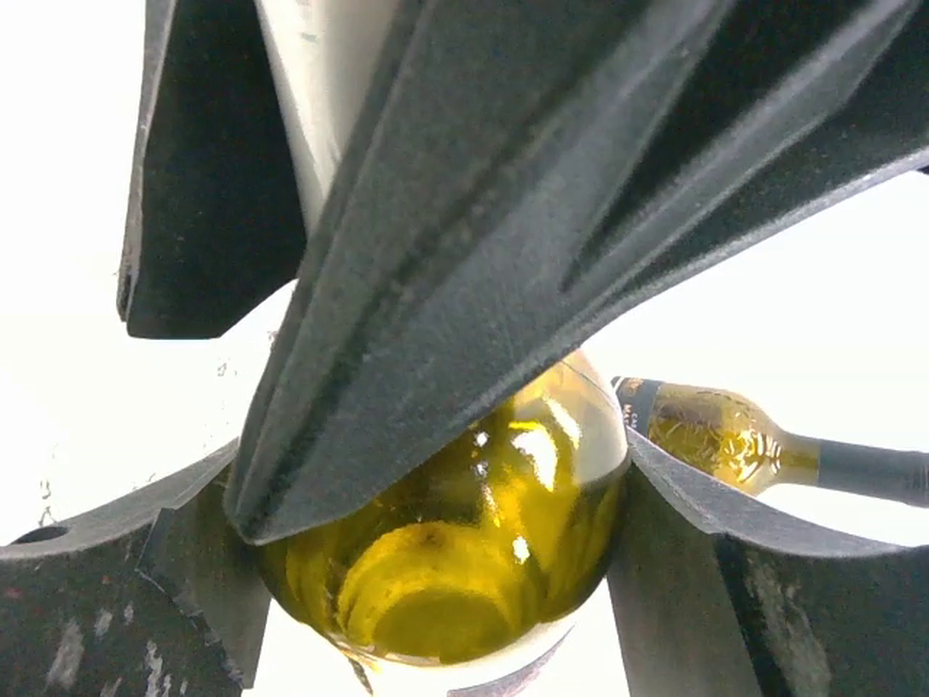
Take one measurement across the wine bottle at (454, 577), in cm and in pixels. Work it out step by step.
Physical span ≈ 5.8 cm
Edge pixels: (339, 648), (622, 474)
Span in the image = √((622 − 339)² + (648 − 474)²) = 332 px
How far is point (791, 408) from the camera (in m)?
0.483
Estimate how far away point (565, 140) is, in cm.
3.6
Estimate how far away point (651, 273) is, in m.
0.051
